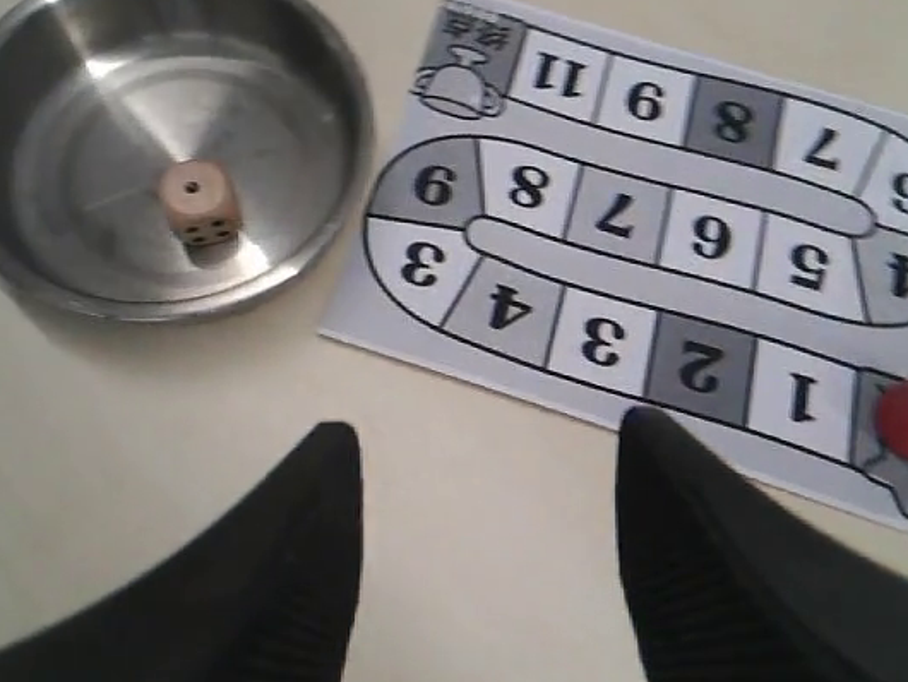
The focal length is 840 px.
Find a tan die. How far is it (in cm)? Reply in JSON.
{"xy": [194, 208], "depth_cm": 36.1}
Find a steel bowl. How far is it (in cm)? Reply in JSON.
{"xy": [98, 110], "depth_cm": 40.7}
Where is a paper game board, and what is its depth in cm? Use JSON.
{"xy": [663, 230], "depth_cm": 41.3}
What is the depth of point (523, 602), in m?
0.340
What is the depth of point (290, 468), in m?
0.100
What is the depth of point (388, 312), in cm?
38.4
